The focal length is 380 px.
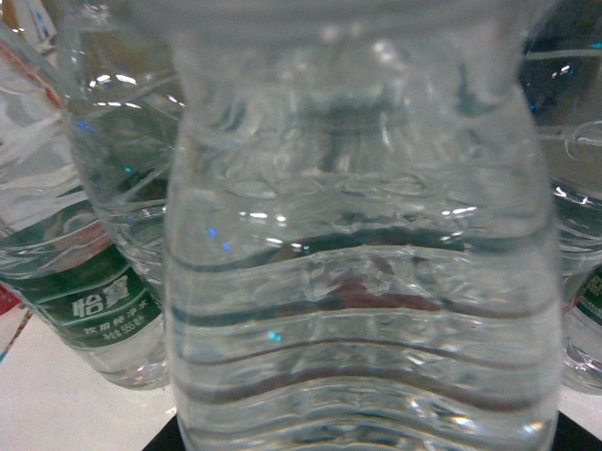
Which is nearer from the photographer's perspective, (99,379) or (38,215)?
(38,215)

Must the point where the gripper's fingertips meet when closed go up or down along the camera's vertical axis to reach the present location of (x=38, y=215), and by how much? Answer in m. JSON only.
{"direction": "up", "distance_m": 0.029}

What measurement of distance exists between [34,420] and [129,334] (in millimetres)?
106

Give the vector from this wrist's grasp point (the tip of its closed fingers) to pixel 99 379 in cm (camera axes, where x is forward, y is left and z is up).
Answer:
(13.3, 14.0, -6.9)

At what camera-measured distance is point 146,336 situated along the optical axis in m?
0.188

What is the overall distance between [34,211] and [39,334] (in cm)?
18.2

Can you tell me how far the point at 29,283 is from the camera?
0.143 m

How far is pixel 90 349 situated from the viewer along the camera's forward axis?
0.591ft

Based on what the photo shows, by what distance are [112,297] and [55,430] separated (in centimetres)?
11.8

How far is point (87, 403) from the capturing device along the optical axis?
0.736ft

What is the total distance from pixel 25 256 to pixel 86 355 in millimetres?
72

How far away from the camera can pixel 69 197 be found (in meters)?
0.130

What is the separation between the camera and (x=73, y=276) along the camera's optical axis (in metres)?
0.146

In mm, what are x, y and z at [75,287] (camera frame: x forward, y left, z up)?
(150, 93, -22)

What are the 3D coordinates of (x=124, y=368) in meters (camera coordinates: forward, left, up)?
(0.203, 0.100, -0.074)

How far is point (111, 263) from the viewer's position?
0.504 feet

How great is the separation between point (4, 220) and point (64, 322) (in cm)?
5.5

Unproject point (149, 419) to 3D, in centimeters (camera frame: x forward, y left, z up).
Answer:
(21.3, 9.1, -10.6)

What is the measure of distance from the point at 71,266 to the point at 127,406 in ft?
0.390

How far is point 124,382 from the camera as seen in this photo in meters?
0.220

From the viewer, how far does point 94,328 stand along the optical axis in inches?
6.59
